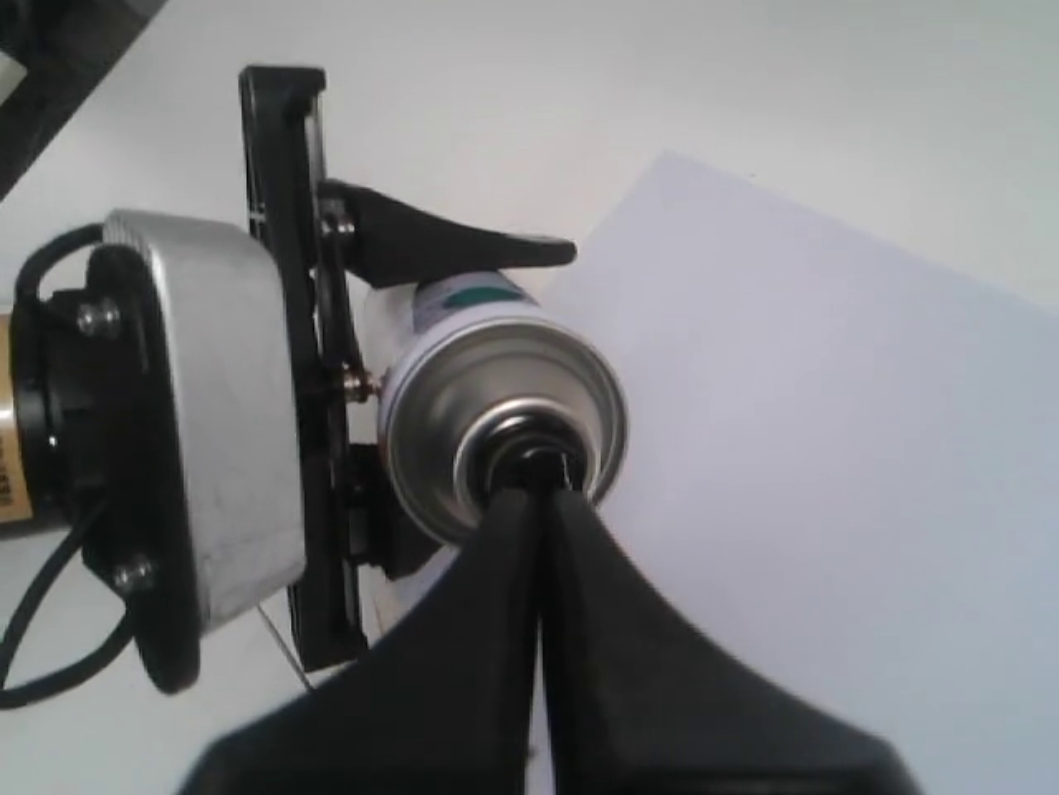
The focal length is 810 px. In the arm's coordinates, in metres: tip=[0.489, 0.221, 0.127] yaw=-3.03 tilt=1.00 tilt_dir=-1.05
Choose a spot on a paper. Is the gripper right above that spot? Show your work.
Paper: at (836, 492)
Going straight down, the gripper lands at: (796, 713)
Offset right in the picture ≈ 0.022 m
Offset up in the picture ≈ 0.060 m
Picture right, in the arm's axes = (cos(yaw), sin(yaw)) = (cos(-3.03), sin(-3.03)) = (-0.994, -0.111)
Picture up, in the arm's axes = (-sin(yaw), cos(yaw)) = (0.111, -0.994)
Move = offset right × picture right + offset up × picture up = 0.022 × (-0.994, -0.111) + 0.060 × (0.111, -0.994) = (-0.015, -0.062) m
New position = tip + move = (0.489, 0.221) + (-0.015, -0.062) = (0.474, 0.159) m
Distance to move = √((-0.015)² + (-0.062)²) = 0.064 m
Lined up (within 0.02 m)? 0.064 ≥ 0.02, so no
